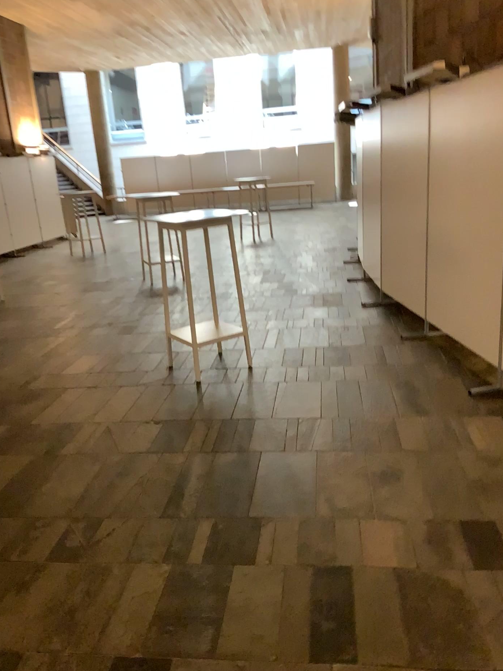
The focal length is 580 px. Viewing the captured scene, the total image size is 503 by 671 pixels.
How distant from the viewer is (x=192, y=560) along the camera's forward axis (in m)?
2.31

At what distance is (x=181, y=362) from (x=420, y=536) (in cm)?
258

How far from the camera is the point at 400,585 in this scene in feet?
6.85

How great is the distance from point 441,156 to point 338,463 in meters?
2.44

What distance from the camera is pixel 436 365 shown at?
4.04m

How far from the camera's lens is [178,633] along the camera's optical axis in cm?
195

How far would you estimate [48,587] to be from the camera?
223cm

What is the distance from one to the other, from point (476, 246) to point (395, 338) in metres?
1.19

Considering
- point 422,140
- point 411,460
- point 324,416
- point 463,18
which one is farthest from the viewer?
point 422,140

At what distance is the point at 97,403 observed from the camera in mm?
3902

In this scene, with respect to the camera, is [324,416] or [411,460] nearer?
[411,460]

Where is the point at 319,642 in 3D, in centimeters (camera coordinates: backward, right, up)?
(-188, 22, -98)

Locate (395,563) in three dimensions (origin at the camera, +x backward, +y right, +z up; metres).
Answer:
(-2.20, 0.54, -0.86)

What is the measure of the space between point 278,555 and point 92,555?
0.77 m

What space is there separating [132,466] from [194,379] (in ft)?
3.91

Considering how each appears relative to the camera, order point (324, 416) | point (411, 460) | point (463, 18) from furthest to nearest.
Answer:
1. point (463, 18)
2. point (324, 416)
3. point (411, 460)

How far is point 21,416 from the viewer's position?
3801mm

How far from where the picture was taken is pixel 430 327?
475cm

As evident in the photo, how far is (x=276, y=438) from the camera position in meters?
3.22

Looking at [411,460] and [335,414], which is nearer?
[411,460]

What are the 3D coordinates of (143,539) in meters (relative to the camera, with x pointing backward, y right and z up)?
(-2.46, -0.46, -0.86)

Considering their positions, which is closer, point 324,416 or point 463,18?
point 324,416

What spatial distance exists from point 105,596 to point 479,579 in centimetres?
136
